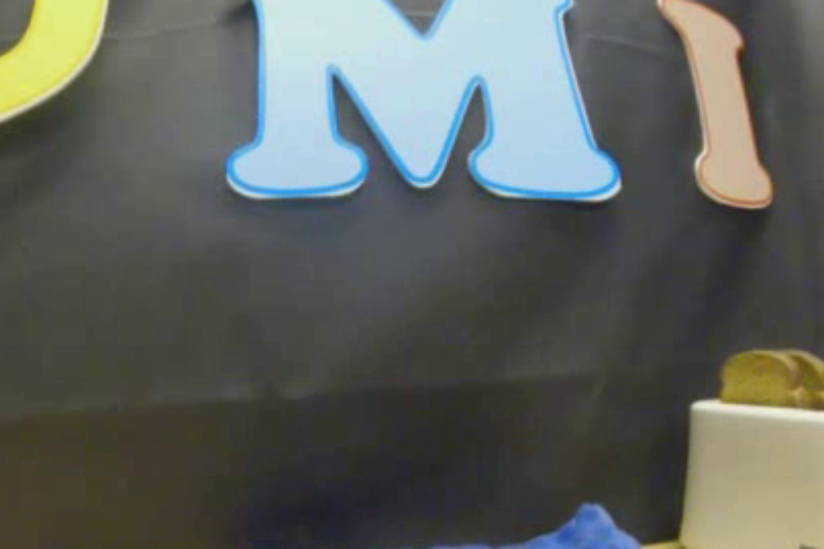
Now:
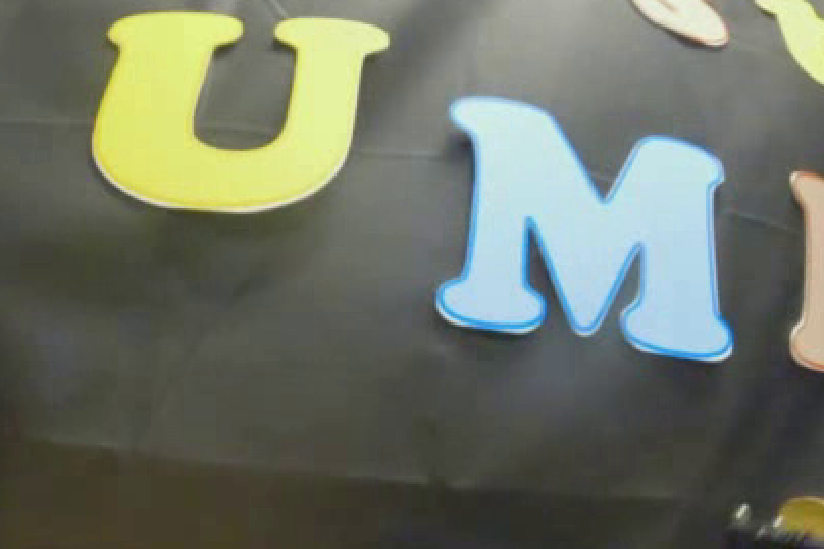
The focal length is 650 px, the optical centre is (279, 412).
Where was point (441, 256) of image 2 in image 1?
[229, 126]
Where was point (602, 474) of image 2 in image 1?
[484, 356]
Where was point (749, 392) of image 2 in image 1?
[655, 236]
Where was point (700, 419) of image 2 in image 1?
[599, 271]
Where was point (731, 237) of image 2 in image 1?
[594, 62]
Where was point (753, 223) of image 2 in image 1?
[620, 47]
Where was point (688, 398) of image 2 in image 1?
[578, 249]
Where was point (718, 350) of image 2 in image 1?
[603, 186]
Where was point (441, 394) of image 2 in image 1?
[254, 286]
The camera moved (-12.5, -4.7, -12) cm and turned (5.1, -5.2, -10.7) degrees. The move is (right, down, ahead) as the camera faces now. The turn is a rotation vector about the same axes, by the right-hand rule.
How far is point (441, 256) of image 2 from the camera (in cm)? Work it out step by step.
In image 1: (229, 126)
Lens distortion: too large to triangulate
Depth ≈ 68.4 cm
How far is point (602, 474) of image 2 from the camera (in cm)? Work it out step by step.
In image 1: (484, 356)
Lens distortion: too large to triangulate
Depth ≈ 66.1 cm
